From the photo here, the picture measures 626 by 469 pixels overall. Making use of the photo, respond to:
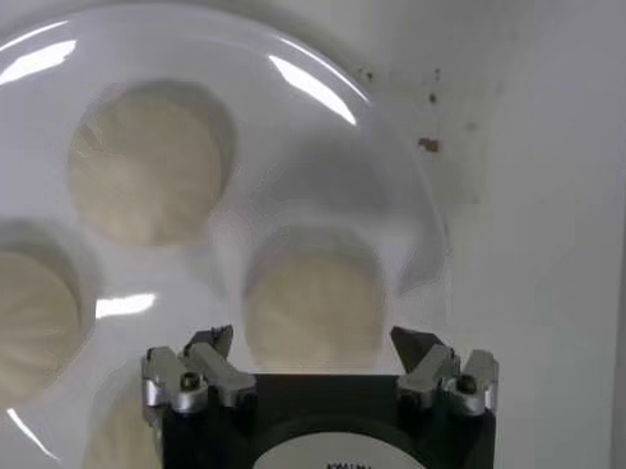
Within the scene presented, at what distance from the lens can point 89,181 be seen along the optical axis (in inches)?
9.02

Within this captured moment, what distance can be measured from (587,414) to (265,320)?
244 mm

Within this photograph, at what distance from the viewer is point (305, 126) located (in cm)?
24.8

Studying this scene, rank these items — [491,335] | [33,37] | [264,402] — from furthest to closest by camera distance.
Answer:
[491,335] > [33,37] > [264,402]

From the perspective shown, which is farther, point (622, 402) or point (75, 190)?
point (622, 402)

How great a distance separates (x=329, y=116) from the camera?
24.8 centimetres

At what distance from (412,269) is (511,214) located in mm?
83

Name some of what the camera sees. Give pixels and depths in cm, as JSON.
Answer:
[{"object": "rearmost bun", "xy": [313, 302], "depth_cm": 26.0}]

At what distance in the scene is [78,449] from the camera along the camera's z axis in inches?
9.27

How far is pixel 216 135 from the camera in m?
0.241

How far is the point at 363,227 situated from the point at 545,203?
0.435 feet

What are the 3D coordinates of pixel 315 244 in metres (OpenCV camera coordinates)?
(0.001, 0.006, 0.258)

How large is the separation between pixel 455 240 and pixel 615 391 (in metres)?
0.169

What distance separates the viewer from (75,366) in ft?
0.767

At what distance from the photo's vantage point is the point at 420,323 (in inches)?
10.63

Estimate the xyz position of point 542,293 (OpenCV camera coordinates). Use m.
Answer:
(0.159, 0.041, 0.295)

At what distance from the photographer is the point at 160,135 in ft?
0.770

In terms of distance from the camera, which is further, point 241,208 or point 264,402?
point 241,208
